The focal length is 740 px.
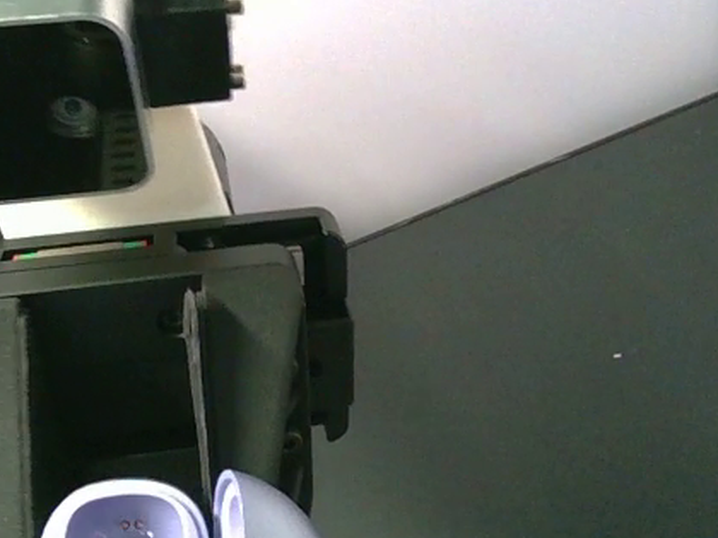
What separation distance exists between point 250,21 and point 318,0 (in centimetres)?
7.0

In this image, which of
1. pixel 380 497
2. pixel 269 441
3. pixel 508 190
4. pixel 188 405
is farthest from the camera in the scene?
pixel 508 190

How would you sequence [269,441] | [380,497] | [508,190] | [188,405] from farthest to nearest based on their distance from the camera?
[508,190], [380,497], [188,405], [269,441]

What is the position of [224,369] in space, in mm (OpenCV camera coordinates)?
(-25, 19, 136)

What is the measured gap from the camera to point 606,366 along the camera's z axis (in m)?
0.59

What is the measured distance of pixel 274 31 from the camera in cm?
72.4

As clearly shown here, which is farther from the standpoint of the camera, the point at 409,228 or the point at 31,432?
the point at 409,228

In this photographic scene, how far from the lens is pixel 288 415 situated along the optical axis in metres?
0.14

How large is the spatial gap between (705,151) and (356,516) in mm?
520

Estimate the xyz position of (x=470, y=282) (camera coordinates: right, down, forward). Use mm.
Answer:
(102, 13, 706)

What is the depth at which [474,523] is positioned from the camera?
50.6 cm

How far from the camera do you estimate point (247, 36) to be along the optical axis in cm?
71.7

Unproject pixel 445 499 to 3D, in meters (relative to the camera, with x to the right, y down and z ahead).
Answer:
(0.059, 0.161, 0.526)

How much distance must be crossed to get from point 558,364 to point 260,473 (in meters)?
0.50

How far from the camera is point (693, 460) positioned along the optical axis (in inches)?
20.03

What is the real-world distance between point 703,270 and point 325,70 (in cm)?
39.8

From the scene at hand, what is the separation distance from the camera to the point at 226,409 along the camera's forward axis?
0.13 m

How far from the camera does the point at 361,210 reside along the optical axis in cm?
86.6

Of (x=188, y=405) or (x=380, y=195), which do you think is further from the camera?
(x=380, y=195)

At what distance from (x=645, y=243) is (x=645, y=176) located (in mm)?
109

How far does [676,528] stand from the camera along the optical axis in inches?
18.68

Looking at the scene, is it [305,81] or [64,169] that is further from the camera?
[305,81]

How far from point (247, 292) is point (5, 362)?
46mm
